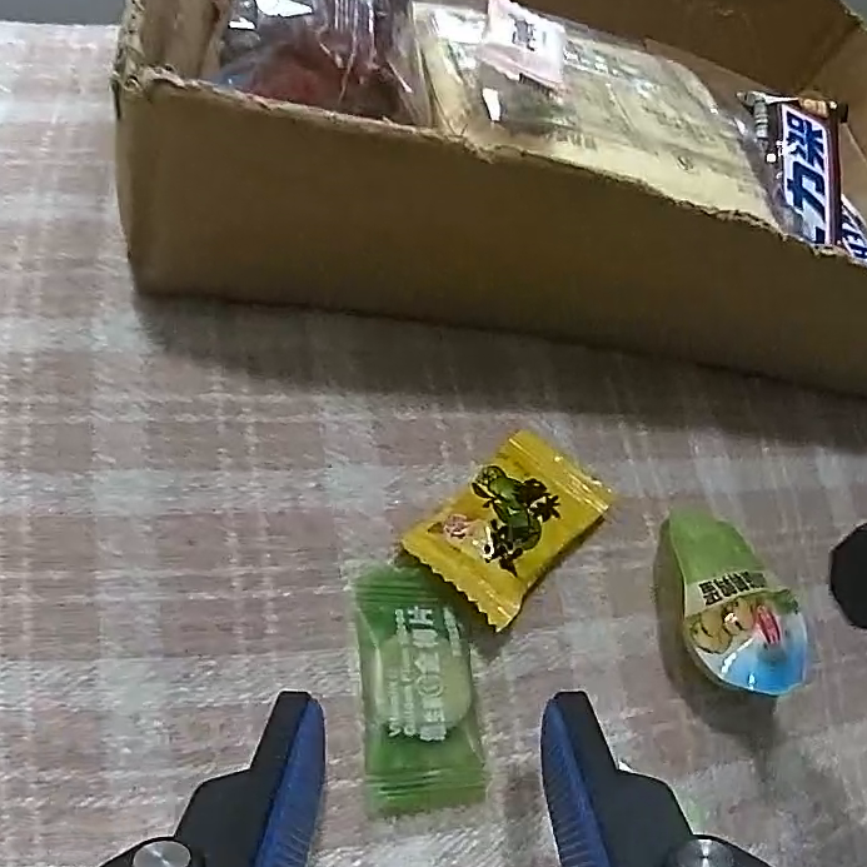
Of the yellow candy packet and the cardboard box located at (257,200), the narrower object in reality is the yellow candy packet.
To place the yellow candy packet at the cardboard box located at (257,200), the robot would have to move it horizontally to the left in the image.
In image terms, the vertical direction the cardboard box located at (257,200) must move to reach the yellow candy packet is down.
